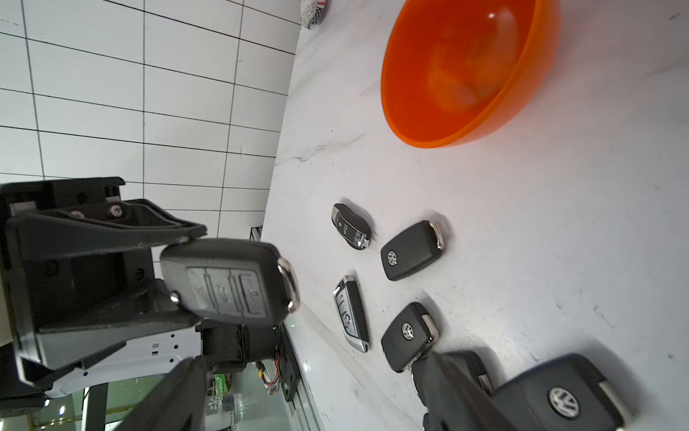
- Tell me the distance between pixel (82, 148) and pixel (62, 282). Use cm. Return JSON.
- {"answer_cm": 55.3}
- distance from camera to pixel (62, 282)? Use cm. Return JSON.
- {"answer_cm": 13.6}
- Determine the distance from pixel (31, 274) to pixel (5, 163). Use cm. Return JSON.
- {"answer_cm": 59.8}
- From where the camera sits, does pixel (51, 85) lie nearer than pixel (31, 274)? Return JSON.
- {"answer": false}
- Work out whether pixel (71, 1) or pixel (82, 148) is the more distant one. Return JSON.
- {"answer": "pixel (82, 148)"}
